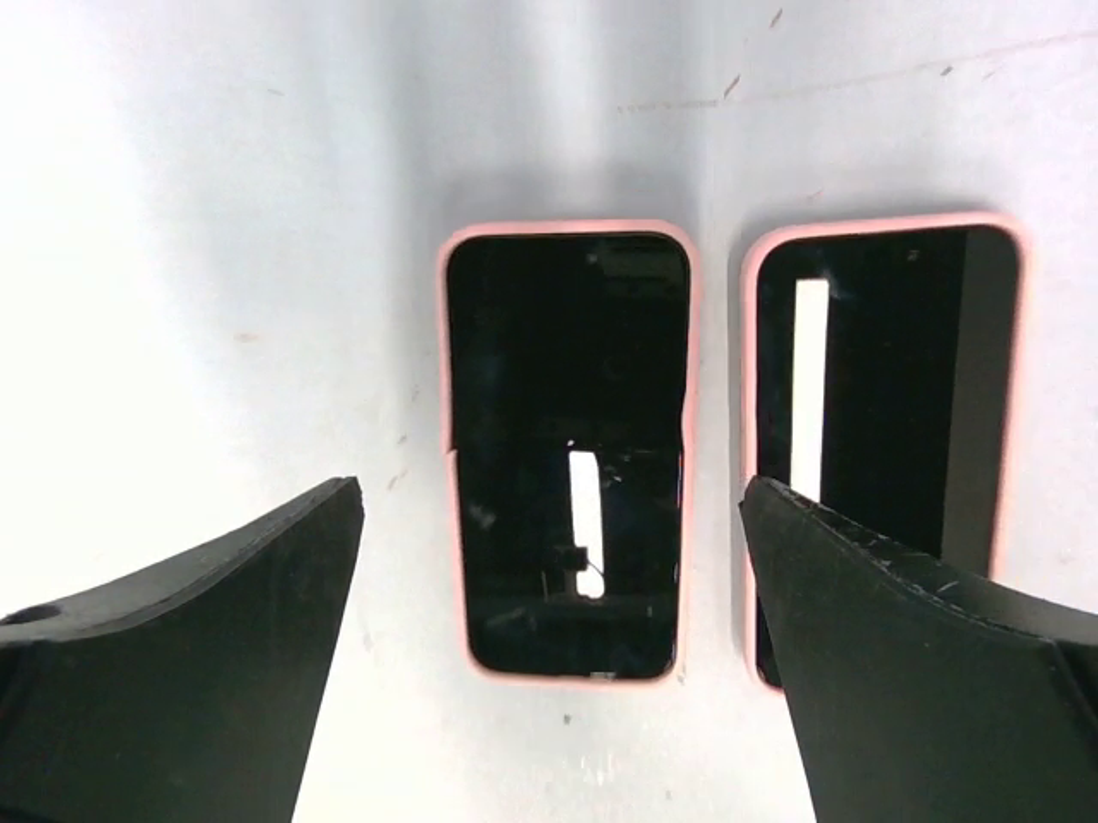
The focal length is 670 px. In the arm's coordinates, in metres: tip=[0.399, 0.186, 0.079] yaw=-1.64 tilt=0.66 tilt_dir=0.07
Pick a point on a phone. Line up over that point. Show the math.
Phone: at (882, 330)
Where the gripper would land: (574, 428)
Gap right in the picture ≈ 0.086 m
Gap up in the picture ≈ 0.030 m
Picture right, in the arm's axes = (cos(yaw), sin(yaw)) = (cos(-1.64), sin(-1.64)) = (-0.069, -0.998)
Picture up, in the arm's axes = (-sin(yaw), cos(yaw)) = (0.998, -0.069)
Move = gap right × picture right + gap up × picture up = 0.086 × (-0.069, -0.998) + 0.030 × (0.998, -0.069) = (0.024, -0.088) m
Target = tip + move = (0.399, 0.186) + (0.024, -0.088) = (0.423, 0.098) m
Length of the move = √(0.024² + (-0.088)²) = 0.091 m
Lined up already (within 0.02 m)? 0.091 ≥ 0.02, so no
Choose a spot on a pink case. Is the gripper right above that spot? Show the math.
Pink case: at (555, 227)
Where the gripper would land: (574, 428)
Gap right in the picture ≈ -0.005 m
Gap up in the picture ≈ 0.059 m
Picture right, in the arm's axes = (cos(yaw), sin(yaw)) = (cos(-1.64), sin(-1.64)) = (-0.069, -0.998)
Picture up, in the arm's axes = (-sin(yaw), cos(yaw)) = (0.998, -0.069)
Move = gap right × picture right + gap up × picture up = -0.005 × (-0.069, -0.998) + 0.059 × (0.998, -0.069) = (0.059, 0.001) m
Target = tip + move = (0.399, 0.186) + (0.059, 0.001) = (0.458, 0.187) m
Length of the move = √(0.059² + 0.001²) = 0.059 m
Lined up (within 0.02 m)? 0.059 ≥ 0.02, so no
